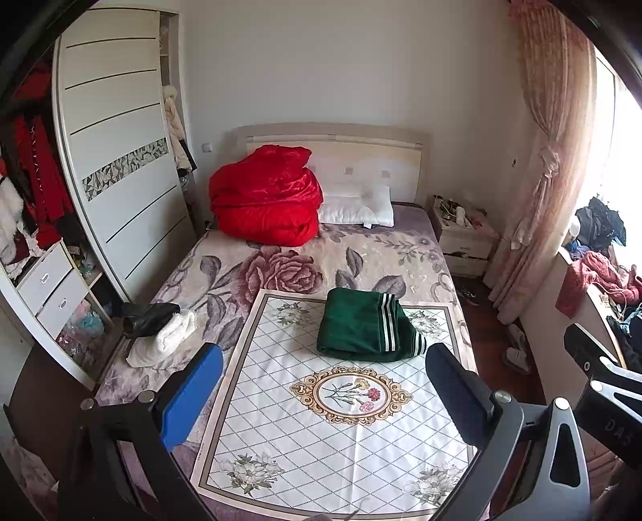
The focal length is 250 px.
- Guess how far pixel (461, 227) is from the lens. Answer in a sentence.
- Relative to the camera, pixel (461, 227) sits at a depth of 167.1 centimetres.
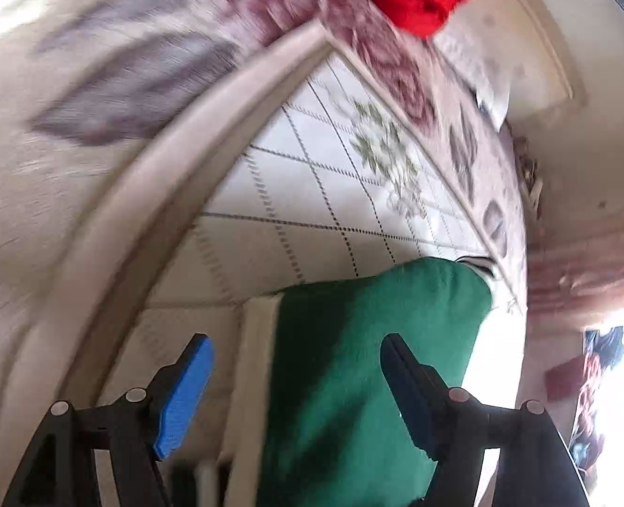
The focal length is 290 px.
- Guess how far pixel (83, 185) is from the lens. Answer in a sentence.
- Relative to the camera, pixel (83, 185) sits at a depth of 12.2 centimetres.
